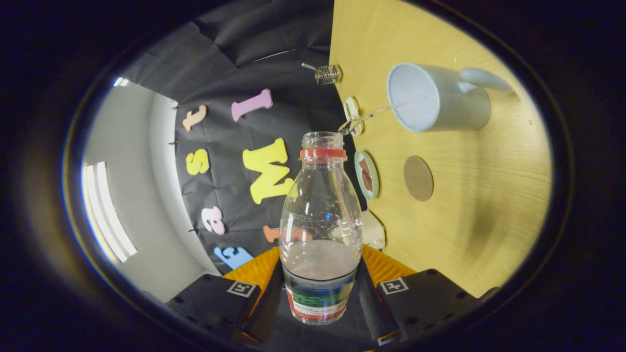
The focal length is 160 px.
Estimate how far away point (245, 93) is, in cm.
79.7
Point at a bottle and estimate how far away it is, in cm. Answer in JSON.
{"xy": [320, 220], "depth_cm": 9.2}
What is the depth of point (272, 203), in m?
0.883
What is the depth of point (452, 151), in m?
0.177
